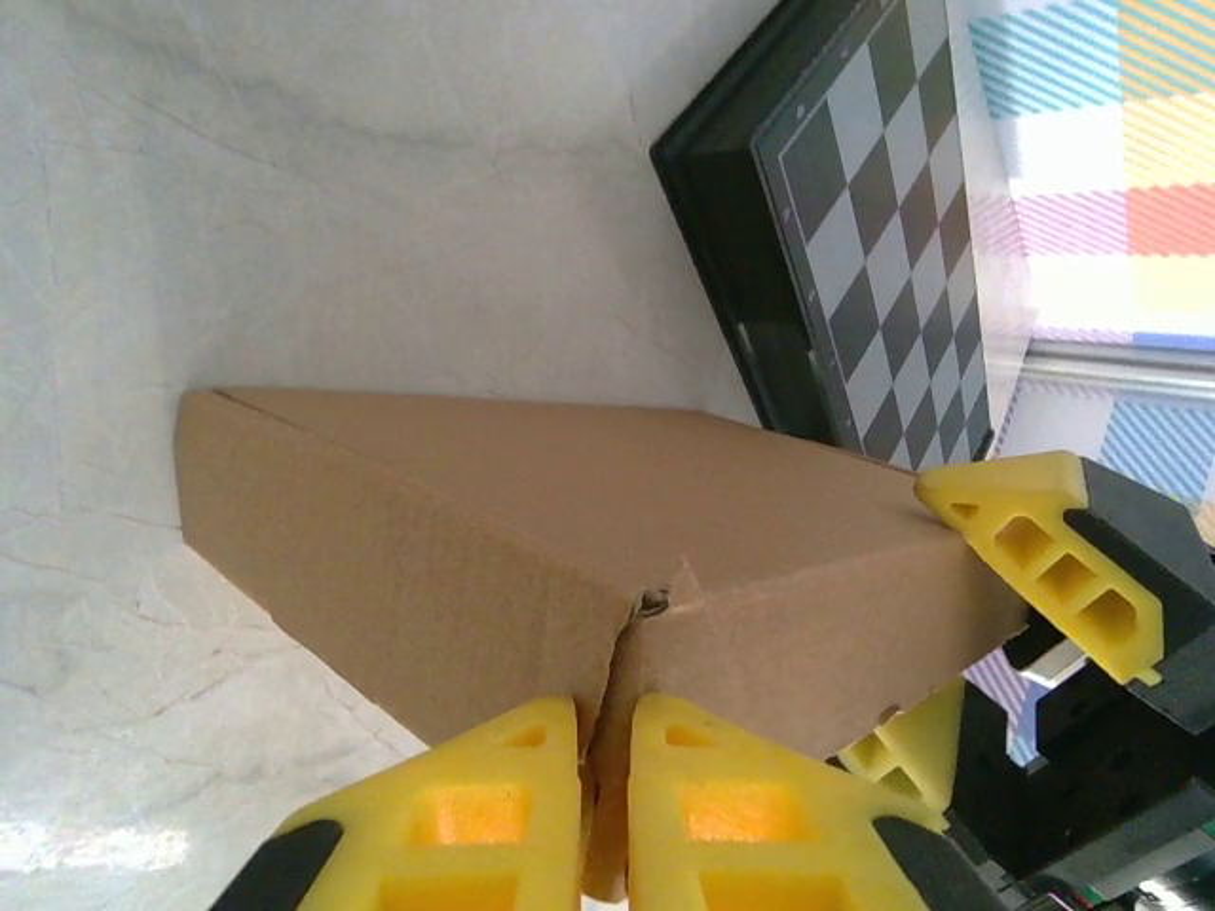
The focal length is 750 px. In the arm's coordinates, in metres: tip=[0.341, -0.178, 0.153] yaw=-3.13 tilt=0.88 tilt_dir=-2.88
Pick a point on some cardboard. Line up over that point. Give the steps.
Cardboard: at (479, 558)
Spot straight below the gripper: (433, 651)
Error right in the picture ≈ 0.003 m
Error up in the picture ≈ 0.016 m
Picture right, in the arm's axes = (cos(yaw), sin(yaw)) = (cos(-3.13), sin(-3.13)) = (-1.000, -0.012)
Picture up, in the arm's axes = (-sin(yaw), cos(yaw)) = (0.012, -1.000)
Move = error right × picture right + error up × picture up = 0.003 × (-1.000, -0.012) + 0.016 × (0.012, -1.000) = (-0.003, -0.016) m
New position = tip + move = (0.341, -0.178) + (-0.003, -0.016) = (0.338, -0.194) m
Distance to move = √((-0.003)² + (-0.016)²) = 0.016 m
Lined up already (within 0.02 m)? 0.016 < 0.02, so yes
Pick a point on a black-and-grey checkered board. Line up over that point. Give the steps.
Black-and-grey checkered board: at (876, 226)
Spot straight below the gripper: (433, 651)
Error right in the picture ≈ 0.286 m
Error up in the picture ≈ 0.072 m
Picture right, in the arm's axes = (cos(yaw), sin(yaw)) = (cos(-3.13), sin(-3.13)) = (-1.000, -0.012)
Picture up, in the arm's axes = (-sin(yaw), cos(yaw)) = (0.012, -1.000)
Move = error right × picture right + error up × picture up = 0.286 × (-1.000, -0.012) + 0.072 × (0.012, -1.000) = (-0.285, -0.075) m
New position = tip + move = (0.341, -0.178) + (-0.285, -0.075) = (0.056, -0.253) m
Distance to move = √((-0.285)² + (-0.075)²) = 0.295 m
Lined up already (within 0.02 m)? 0.295 ≥ 0.02, so no
